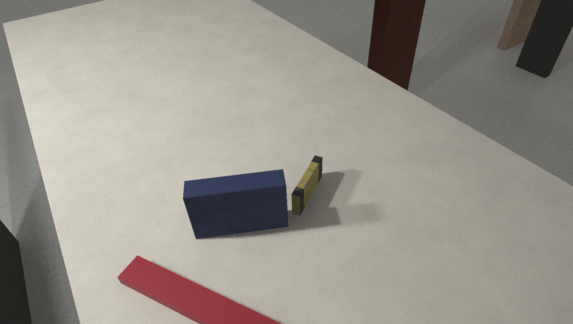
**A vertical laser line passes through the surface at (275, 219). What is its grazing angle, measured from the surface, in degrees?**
0

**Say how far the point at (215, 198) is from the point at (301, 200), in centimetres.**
11.2

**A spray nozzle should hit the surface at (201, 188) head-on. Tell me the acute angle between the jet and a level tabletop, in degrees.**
90

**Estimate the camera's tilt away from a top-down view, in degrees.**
48

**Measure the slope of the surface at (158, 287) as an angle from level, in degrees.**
0

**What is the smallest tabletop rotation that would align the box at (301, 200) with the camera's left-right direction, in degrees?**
65

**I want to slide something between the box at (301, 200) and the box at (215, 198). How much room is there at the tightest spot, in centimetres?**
0.8

